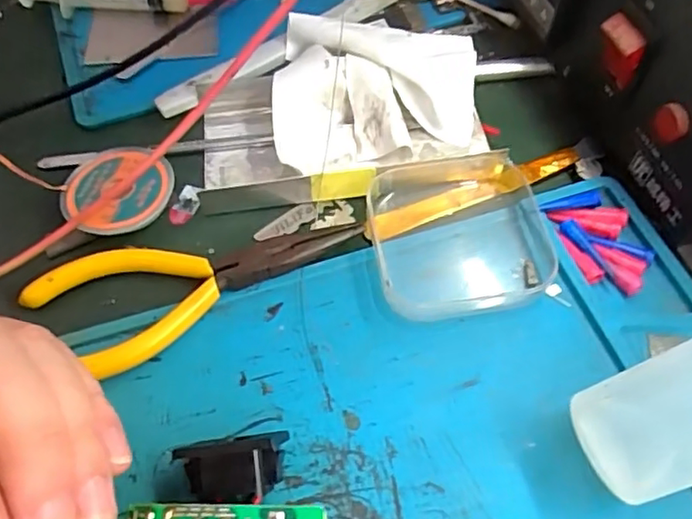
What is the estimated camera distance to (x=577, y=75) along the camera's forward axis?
10.44 inches

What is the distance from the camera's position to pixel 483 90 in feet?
0.954

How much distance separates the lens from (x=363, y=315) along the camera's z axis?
22.7 centimetres

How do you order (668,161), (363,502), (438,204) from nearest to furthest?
1. (363,502)
2. (668,161)
3. (438,204)

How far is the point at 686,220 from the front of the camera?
0.737 feet

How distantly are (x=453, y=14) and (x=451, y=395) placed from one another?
19.9cm

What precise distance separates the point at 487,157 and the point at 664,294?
8.2 cm

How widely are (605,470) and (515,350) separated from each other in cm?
5.0

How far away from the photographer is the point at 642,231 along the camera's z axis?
0.783ft

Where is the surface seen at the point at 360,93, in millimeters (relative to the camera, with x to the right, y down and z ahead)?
(6, -71, 266)

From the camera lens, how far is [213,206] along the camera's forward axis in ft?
0.827

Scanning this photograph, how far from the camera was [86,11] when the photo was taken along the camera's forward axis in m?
0.324

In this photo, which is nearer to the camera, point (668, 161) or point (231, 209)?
point (668, 161)

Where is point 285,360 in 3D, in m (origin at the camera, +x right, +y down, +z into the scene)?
(-0.022, 0.036, 0.218)

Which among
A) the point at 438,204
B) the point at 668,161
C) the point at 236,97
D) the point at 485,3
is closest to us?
the point at 668,161

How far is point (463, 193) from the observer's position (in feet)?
0.833

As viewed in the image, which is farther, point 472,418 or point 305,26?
point 305,26

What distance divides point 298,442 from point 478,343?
7.2 centimetres

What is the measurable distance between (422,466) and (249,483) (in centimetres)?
5.6

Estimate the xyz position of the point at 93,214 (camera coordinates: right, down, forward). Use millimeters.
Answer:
(-100, -18, 239)

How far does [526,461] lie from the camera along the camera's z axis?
19.8cm

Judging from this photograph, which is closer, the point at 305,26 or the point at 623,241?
the point at 623,241

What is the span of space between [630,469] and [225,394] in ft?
0.424
